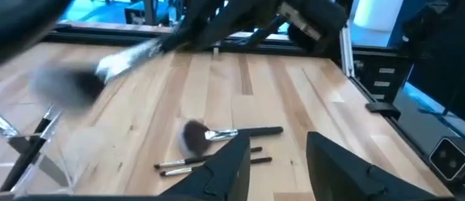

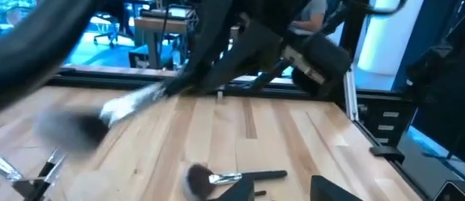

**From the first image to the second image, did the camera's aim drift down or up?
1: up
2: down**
1

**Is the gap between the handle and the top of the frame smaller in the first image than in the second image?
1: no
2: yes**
2

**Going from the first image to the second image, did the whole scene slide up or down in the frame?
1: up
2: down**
2

